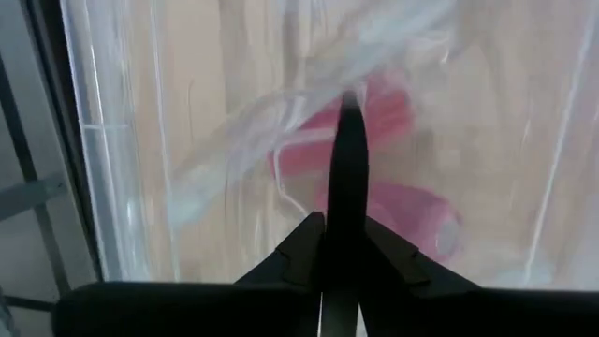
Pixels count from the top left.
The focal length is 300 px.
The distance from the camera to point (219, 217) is 311 millimeters.
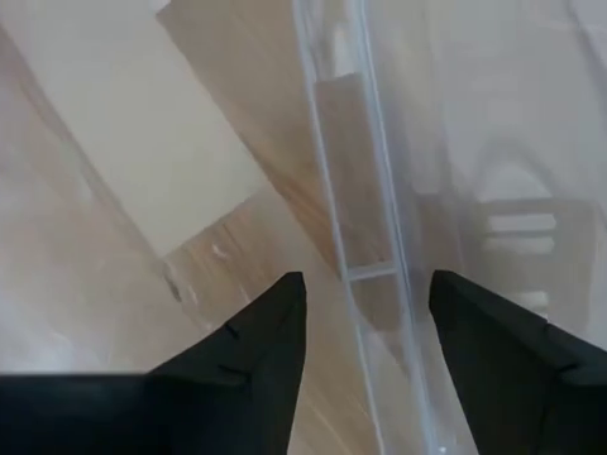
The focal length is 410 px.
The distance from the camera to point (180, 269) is 105 millimeters.
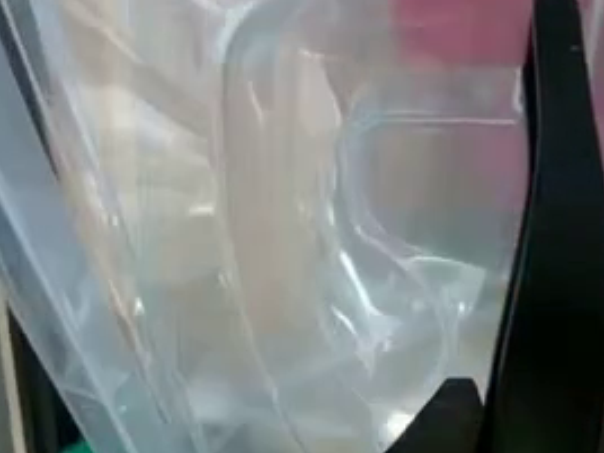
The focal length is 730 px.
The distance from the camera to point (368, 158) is 336 millimeters.
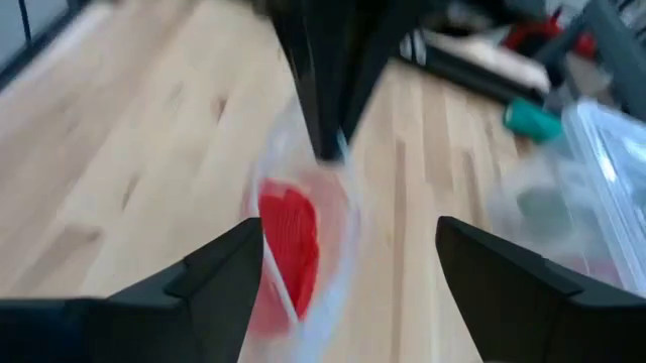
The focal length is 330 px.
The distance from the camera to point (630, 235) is 249 millimeters.
